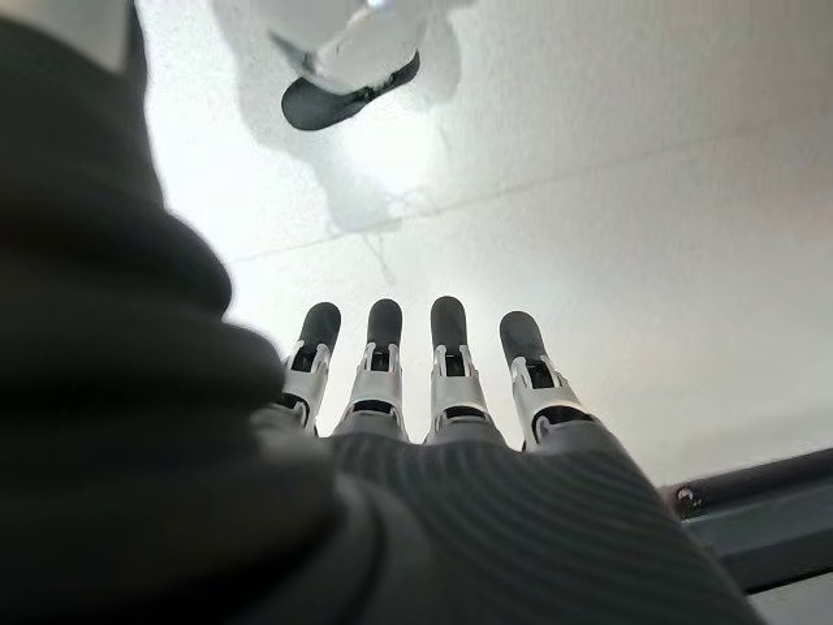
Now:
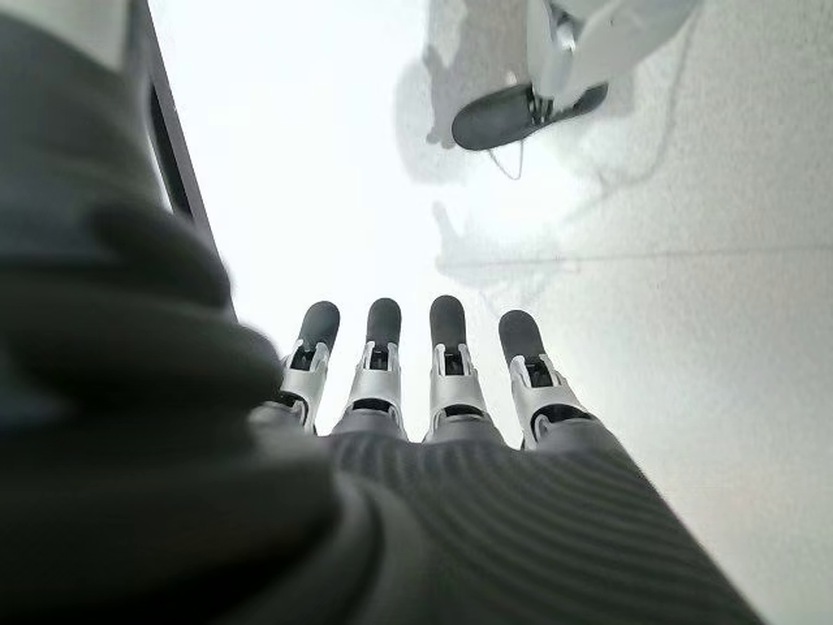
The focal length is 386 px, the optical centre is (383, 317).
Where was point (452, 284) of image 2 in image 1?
[334, 254]
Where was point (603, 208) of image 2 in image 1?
[449, 160]
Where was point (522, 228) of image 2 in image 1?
[384, 189]
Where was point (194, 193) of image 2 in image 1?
out of view
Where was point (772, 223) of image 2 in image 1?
[583, 148]
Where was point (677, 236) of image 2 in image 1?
[512, 173]
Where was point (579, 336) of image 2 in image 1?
[455, 276]
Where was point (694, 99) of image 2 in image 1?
[502, 46]
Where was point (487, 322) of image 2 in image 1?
[375, 282]
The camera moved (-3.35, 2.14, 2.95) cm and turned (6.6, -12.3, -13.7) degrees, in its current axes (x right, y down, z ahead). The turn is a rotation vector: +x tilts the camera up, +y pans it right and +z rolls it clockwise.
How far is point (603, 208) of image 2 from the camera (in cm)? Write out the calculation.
In image 1: (449, 160)
Lens distortion: small
Corrected for the turn = (449, 160) rotated by (-6.6, 12.3, 13.7) degrees = (566, 231)
Disparity in x = 566 - 603 = -37 px
Pixels from centre = 566 - 383 = 183 px
Depth = (focal length * move right - pixels from centre * move ahead) / disparity = (386 * (-3.35) - 183 * 2.95) / (-37) = (-1293.1 - 539.85) / (-37) = -1832.95 / (-37) = 49.5 cm
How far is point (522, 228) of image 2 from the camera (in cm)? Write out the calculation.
In image 1: (384, 189)
Lens distortion: small
Corrected for the turn = (384, 189) rotated by (-6.6, 12.3, 13.7) degrees = (492, 247)
Disparity in x = 492 - 522 = -30 px
Pixels from centre = 492 - 383 = 109 px
Depth = (focal length * move right - pixels from centre * move ahead) / disparity = (386 * (-3.35) - 109 * 2.95) / (-30) = (-1293.1 - 321.55) / (-30) = -1614.65 / (-30) = 53.8 cm
